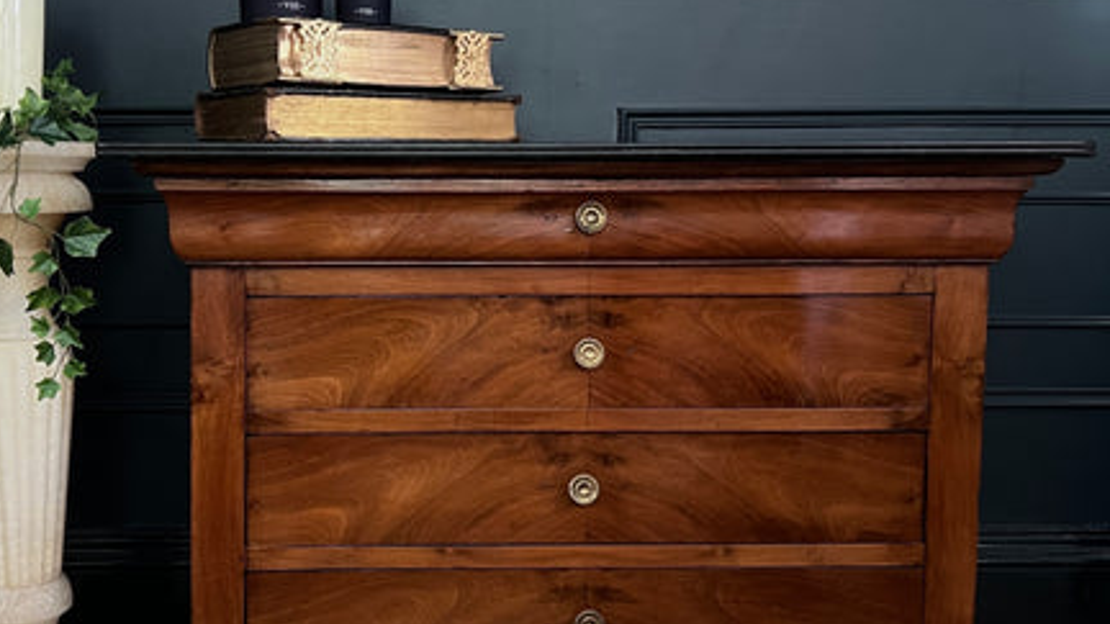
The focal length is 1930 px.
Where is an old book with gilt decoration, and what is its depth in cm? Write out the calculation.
Location: (355, 114)
Edges: (196, 111), (515, 116)
Apparent span = sqrt((515 - 196)**2 + (116 - 111)**2) = 319 px
True span ~ 39.7 cm
Depth = focal length * true span / apparent span = 1930 * 39.7 / 319 = 240.2 cm
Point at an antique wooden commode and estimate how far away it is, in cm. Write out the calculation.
Location: (587, 450)
Edges: (193, 473), (980, 427)
Apparent span = sqrt((980 - 193)**2 + (473 - 427)**2) = 788 px
True span ~ 94.8 cm
Depth = focal length * true span / apparent span = 1930 * 94.8 / 788 = 232.2 cm
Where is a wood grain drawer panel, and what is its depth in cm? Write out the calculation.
Location: (556, 227)
Edges: (170, 219), (1011, 219)
Apparent span = 1011 - 170 = 841 px
True span ~ 99.8 cm
Depth = focal length * true span / apparent span = 1930 * 99.8 / 841 = 229.0 cm
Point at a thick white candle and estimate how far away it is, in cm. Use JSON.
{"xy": [3, 29], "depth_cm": 240.8}
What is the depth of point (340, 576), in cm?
232.5
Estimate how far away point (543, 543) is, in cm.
233.4
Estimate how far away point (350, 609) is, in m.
2.327
